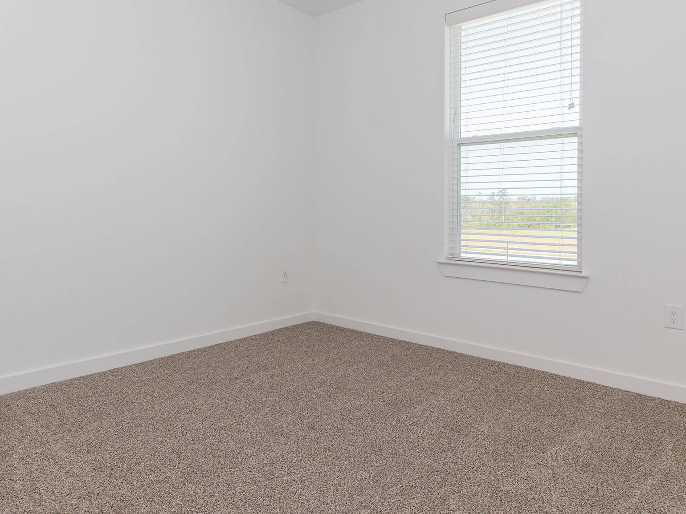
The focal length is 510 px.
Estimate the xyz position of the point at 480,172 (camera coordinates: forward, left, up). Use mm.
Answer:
(3280, -872, 546)

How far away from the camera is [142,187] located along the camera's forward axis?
2.94 metres

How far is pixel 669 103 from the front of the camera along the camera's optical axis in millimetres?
2559

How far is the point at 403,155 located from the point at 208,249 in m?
1.50

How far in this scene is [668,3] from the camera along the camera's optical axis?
253 cm

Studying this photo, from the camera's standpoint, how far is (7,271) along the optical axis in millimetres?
2400

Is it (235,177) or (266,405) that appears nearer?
(266,405)

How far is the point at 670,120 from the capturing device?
256cm

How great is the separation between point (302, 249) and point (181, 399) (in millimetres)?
1848

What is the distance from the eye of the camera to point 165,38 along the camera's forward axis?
2993 mm

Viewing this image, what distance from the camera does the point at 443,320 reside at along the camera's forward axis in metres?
3.47

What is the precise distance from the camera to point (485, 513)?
63.2 inches

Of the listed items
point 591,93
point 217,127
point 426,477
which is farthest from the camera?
point 217,127

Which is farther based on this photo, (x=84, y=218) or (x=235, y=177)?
(x=235, y=177)

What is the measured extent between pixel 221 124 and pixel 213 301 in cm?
121

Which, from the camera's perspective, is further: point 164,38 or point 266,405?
point 164,38

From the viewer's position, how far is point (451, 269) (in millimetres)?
3386

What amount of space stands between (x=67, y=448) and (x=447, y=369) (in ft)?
6.58

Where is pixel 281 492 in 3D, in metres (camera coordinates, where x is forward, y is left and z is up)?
(1.67, 0.20, -0.76)

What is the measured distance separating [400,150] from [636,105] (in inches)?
56.5

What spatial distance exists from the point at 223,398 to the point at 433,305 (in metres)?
1.62

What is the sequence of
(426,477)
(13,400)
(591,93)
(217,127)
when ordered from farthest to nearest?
(217,127) > (591,93) > (13,400) > (426,477)

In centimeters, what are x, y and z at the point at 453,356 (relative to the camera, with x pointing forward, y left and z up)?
(329, -69, -62)
